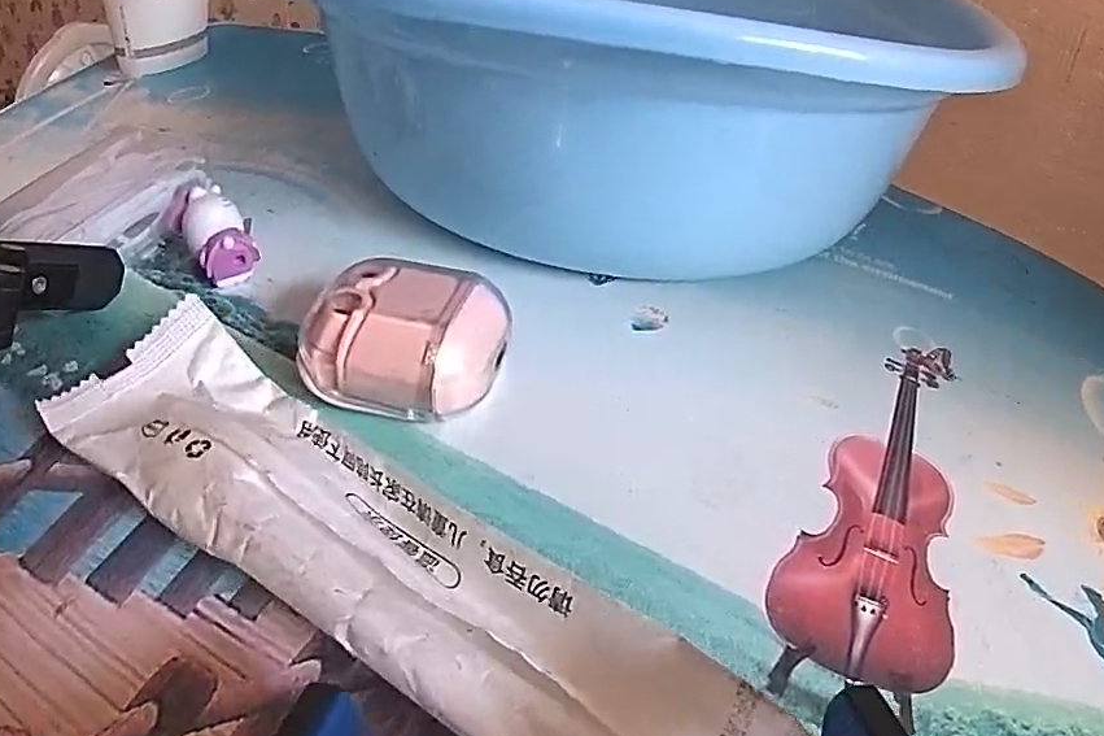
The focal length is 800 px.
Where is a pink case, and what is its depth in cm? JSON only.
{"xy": [397, 338], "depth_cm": 17.1}
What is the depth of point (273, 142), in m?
0.285
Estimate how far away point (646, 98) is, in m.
0.166
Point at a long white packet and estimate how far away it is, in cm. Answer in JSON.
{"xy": [600, 706], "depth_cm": 12.7}
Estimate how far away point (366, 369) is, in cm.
17.4
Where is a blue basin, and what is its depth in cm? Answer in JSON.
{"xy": [592, 79], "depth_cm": 16.2}
